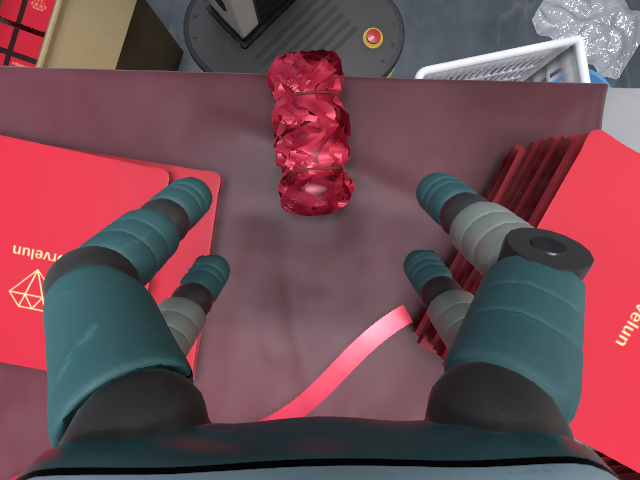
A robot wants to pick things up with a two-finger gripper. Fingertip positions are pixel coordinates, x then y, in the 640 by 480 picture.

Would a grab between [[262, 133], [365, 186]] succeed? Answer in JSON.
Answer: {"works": true}

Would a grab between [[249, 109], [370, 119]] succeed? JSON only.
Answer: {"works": true}

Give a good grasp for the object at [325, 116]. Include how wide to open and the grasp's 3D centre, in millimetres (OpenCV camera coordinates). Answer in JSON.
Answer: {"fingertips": [[260, 145], [365, 136]], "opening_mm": 74, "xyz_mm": [-5, -69, 206]}

